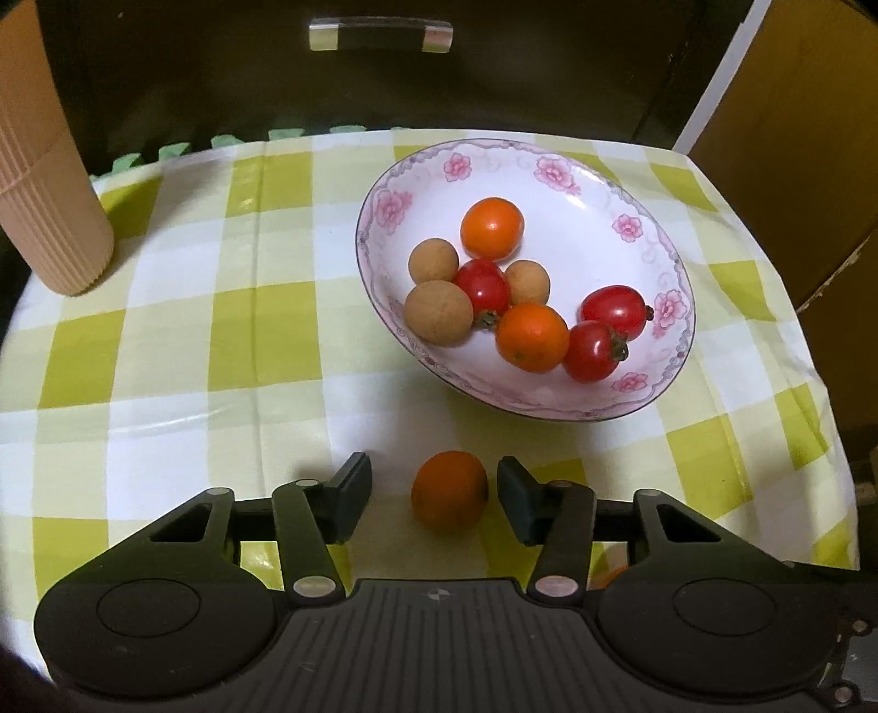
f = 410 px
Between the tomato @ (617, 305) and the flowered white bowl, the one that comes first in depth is the tomato.
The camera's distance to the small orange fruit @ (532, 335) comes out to 16.8 cm.
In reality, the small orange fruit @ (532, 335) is 3.2 cm wide.
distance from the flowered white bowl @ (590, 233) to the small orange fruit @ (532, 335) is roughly 11.3 cm
